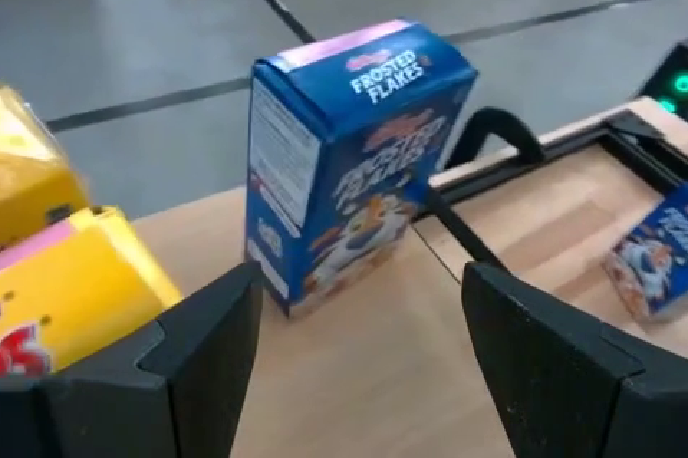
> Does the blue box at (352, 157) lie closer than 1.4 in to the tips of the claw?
no
